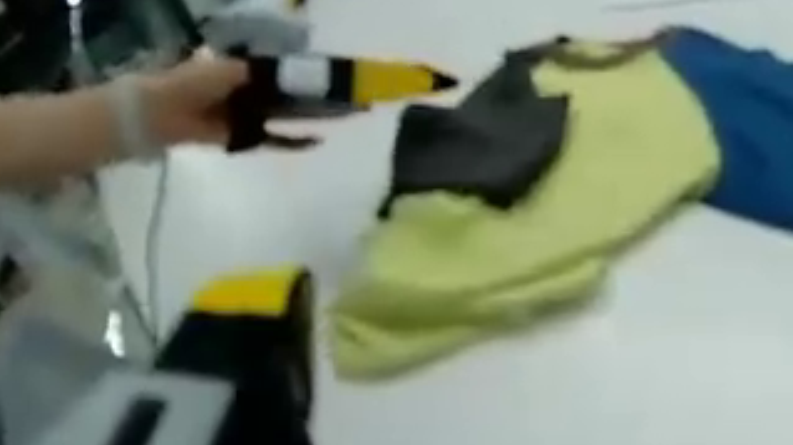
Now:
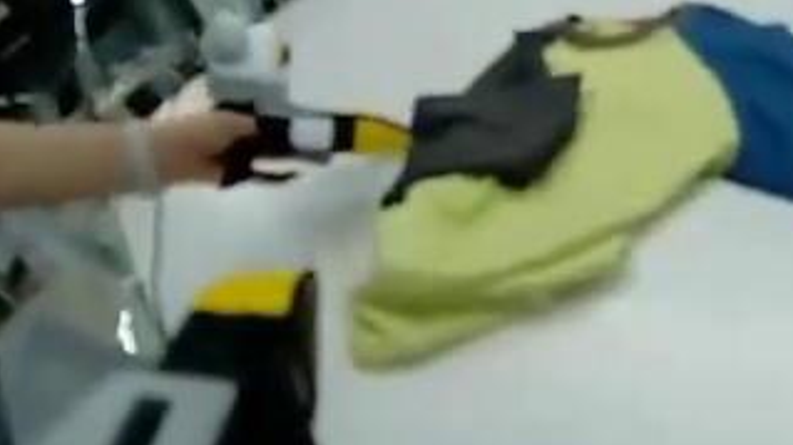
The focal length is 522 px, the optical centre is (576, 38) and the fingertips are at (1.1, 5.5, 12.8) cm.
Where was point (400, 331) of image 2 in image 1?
[382, 343]
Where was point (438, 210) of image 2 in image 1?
[423, 225]
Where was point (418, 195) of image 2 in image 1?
[403, 210]
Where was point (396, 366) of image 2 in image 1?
[378, 377]
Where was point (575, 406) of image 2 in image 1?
[552, 420]
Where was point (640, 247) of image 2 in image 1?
[617, 269]
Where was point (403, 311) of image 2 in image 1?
[385, 324]
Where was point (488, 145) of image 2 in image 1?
[474, 163]
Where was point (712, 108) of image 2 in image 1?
[694, 131]
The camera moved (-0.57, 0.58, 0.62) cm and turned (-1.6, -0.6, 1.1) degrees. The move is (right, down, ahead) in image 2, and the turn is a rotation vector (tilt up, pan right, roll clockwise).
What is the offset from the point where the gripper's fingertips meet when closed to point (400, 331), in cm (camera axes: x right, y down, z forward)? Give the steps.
Match in image 1: (382, 343)
Lens distortion: too large to triangulate
Depth by eye ≈ 25.4 cm
Right of the camera ≈ -10.1 cm
Down from the camera ≈ 16.9 cm
From the fingertips = (right, down, depth) - fingertips = (-10.1, 16.9, 25.4) - (1.1, 5.5, 12.8) = (-11.2, 11.4, 12.6) cm
Between the fingers? no
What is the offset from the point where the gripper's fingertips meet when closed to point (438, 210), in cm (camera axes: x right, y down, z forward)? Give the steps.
Match in image 1: (423, 225)
Lens distortion: too large to triangulate
Depth by eye ≈ 30.8 cm
Right of the camera ≈ -8.6 cm
Down from the camera ≈ 10.8 cm
From the fingertips = (right, down, depth) - fingertips = (-8.6, 10.8, 30.8) - (1.1, 5.5, 12.8) = (-9.7, 5.3, 18.0) cm
Between the fingers? no
